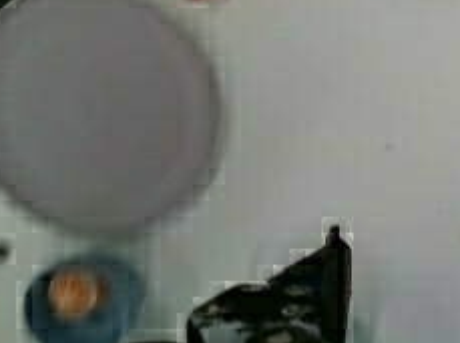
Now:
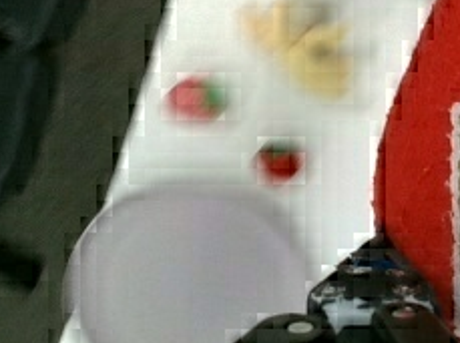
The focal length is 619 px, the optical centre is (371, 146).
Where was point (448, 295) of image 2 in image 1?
moved
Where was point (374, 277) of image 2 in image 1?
on the gripper
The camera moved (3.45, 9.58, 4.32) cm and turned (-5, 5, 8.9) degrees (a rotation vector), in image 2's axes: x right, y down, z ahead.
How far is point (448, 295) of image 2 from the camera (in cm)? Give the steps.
Match in image 1: it moved, so can't triangulate
Estimated depth ≈ 13.8 cm
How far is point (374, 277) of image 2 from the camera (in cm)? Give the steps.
Match in image 1: it moves with the camera, so can't triangulate
Estimated depth ≈ 13.2 cm
